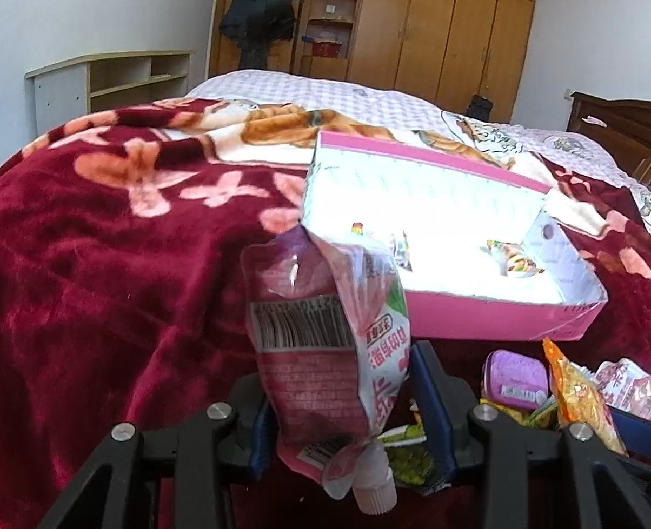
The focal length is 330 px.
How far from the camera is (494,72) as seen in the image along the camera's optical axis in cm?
236.6

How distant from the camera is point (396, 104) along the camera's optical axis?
93.5 cm

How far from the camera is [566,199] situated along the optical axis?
591mm

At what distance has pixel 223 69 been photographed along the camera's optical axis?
2.912 m

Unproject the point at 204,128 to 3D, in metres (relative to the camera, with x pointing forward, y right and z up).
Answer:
(0.458, -0.189, 0.209)

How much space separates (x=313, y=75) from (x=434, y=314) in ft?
10.088

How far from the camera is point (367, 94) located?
963 mm

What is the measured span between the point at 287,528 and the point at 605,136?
227.3 centimetres

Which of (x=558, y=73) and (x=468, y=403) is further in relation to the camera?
(x=558, y=73)

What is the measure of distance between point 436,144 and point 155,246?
0.683 meters

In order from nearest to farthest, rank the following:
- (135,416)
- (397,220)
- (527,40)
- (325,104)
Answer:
(135,416), (397,220), (325,104), (527,40)

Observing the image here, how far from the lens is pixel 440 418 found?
2.99 inches

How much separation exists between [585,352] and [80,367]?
0.417 m

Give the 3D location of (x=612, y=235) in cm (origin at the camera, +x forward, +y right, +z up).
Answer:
(42.4, 51.0, 5.1)

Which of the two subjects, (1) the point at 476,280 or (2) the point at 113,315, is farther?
(1) the point at 476,280

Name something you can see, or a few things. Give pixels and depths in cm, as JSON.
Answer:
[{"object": "pink spouted pouch", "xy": [327, 353], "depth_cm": 7.2}]

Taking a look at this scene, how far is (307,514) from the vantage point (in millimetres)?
138

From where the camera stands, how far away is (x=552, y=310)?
21.0cm
